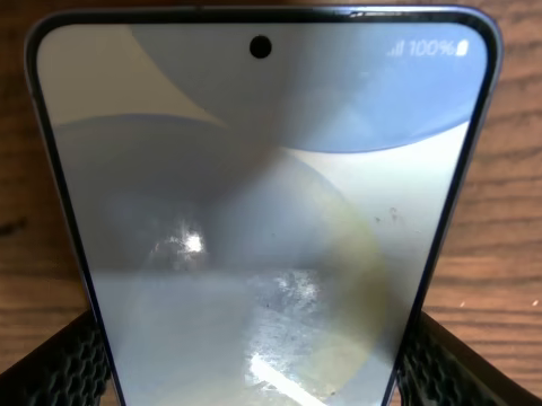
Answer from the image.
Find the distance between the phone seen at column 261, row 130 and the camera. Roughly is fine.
I'd say 6 cm.
